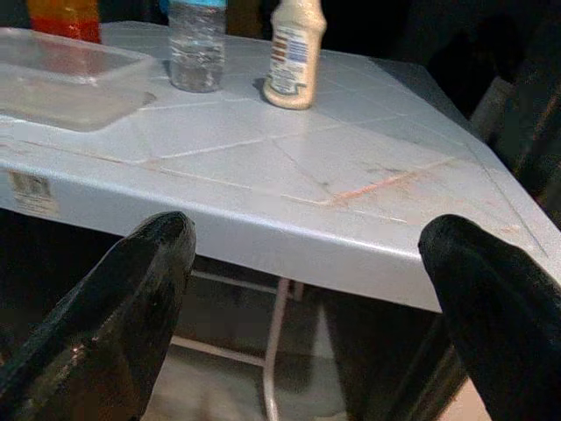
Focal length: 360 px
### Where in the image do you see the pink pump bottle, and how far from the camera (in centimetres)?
not in the image

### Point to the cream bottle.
(294, 53)

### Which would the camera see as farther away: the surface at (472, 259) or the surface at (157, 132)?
surface at (157, 132)

